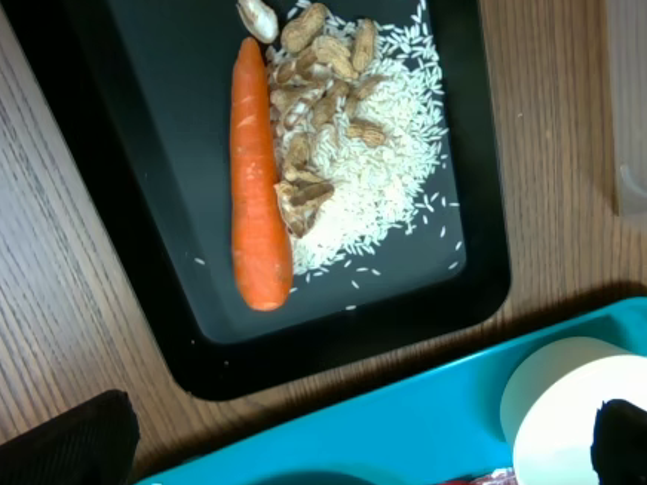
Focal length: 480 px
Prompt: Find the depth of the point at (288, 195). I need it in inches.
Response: 9.6

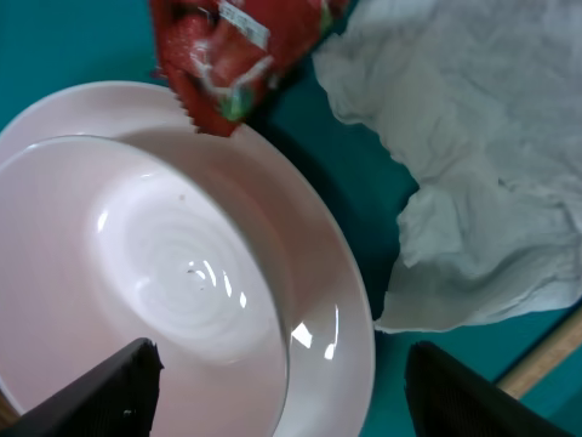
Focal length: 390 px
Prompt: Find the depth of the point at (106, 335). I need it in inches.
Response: 6.8

